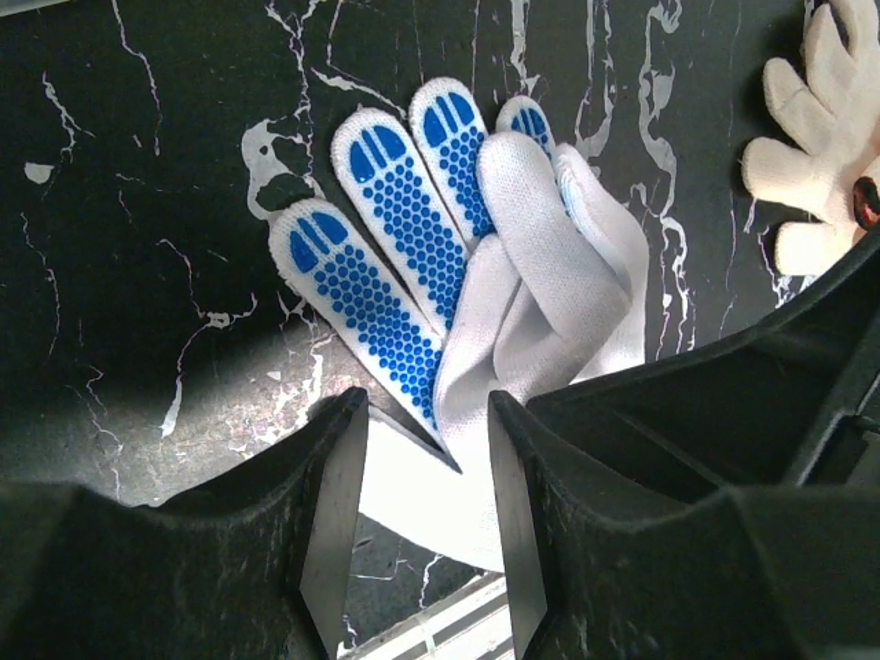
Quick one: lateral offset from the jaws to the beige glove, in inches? right 8.6
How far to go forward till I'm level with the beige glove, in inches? 7.8
